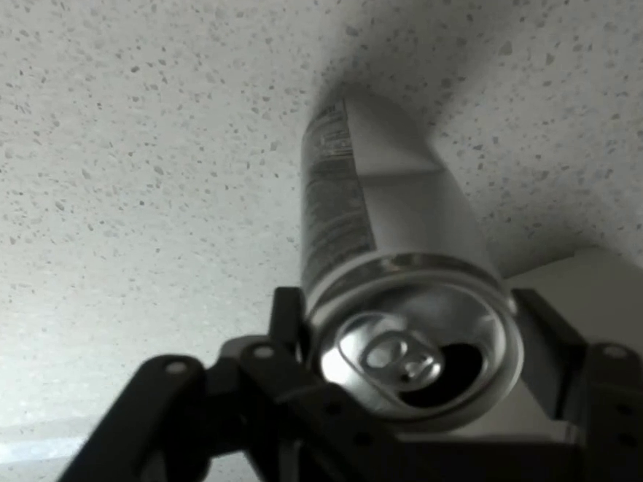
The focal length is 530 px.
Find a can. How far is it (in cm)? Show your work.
Location: (411, 308)
Opposite edges: (301, 269), (487, 255)
Span in pixels = √((487 − 301)² + (269 − 255)²) = 187 px
Actual span ≈ 5.3 cm
Distance from the camera = focal length × actual span / span in pixels = 530 × 5.3 / 187 = 15.0 cm
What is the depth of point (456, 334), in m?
0.141
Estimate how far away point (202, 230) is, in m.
0.288
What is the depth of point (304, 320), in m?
0.145
